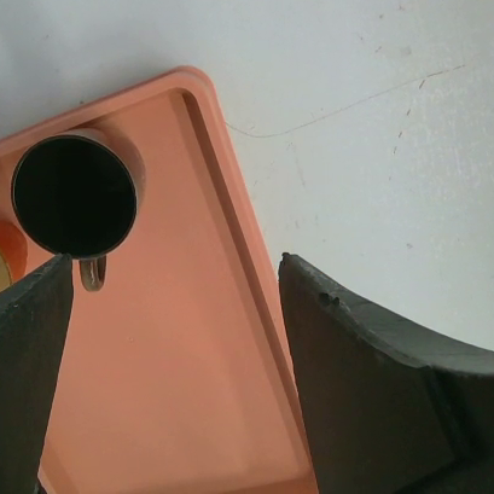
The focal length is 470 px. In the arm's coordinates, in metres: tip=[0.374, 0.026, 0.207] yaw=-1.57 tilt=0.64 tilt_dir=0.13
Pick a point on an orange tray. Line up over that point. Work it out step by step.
Orange tray: pixel (175, 400)
Where the gripper would land: (205, 170)
Error right in the picture: about -0.023 m
Error up in the picture: about -0.187 m
Picture right, in the arm's axes = (cos(yaw), sin(yaw)) = (cos(-1.57), sin(-1.57)) = (0.001, -1.000)
Picture up, in the arm's axes = (-sin(yaw), cos(yaw)) = (1.000, 0.001)
Move = error right * picture right + error up * picture up = -0.023 * (0.001, -1.000) + (-0.187) * (1.000, 0.001) = (-0.187, 0.023) m
Target = tip + move = (0.374, 0.026) + (-0.187, 0.023) = (0.187, 0.049) m
Length of the move = sqrt((-0.187)^2 + 0.023^2) = 0.188 m
Lined up already (within 0.02 m)? 0.188 >= 0.02, so no
